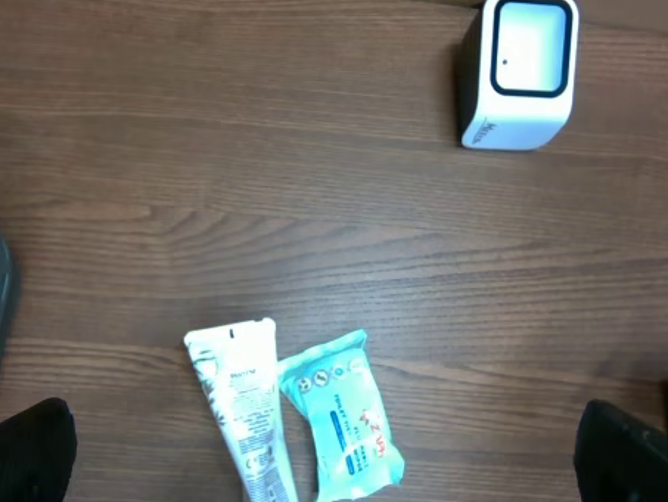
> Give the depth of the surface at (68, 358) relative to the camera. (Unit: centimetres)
38.9cm
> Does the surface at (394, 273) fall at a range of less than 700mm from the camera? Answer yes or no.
Yes
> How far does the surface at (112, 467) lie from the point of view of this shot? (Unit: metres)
0.375m
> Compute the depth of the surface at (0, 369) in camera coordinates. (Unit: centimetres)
37.9cm
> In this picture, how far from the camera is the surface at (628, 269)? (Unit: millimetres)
474mm
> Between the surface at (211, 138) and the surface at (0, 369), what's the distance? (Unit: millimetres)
267mm
